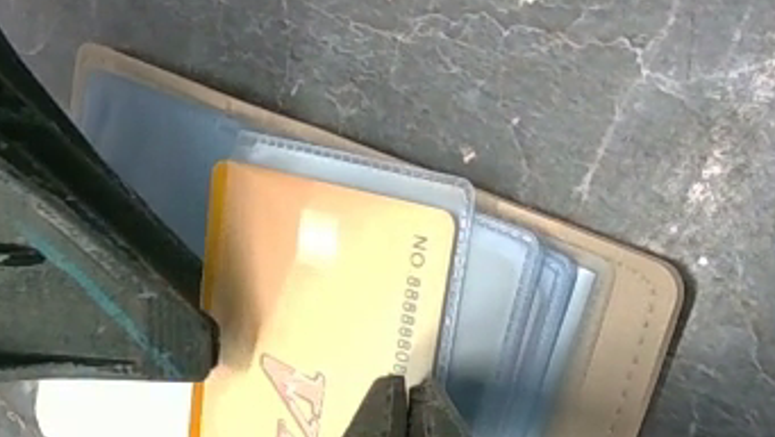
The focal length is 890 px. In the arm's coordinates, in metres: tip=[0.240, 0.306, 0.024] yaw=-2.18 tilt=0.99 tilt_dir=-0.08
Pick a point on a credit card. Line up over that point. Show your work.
Credit card: pixel (323, 285)
Spot straight below the gripper: (455, 386)
Offset right in the picture ≈ -0.021 m
Offset up in the picture ≈ 0.018 m
Picture right, in the arm's axes = (cos(yaw), sin(yaw)) = (cos(-2.18), sin(-2.18)) = (-0.572, -0.820)
Picture up, in the arm's axes = (-sin(yaw), cos(yaw)) = (0.820, -0.572)
Move = offset right × picture right + offset up × picture up = -0.021 × (-0.572, -0.820) + 0.018 × (0.820, -0.572) = (0.027, 0.007) m
New position = tip + move = (0.240, 0.306) + (0.027, 0.007) = (0.267, 0.313) m
Distance to move = √(0.027² + 0.007²) = 0.028 m
Already lined up (within 0.02 m)? 0.028 ≥ 0.02, so no
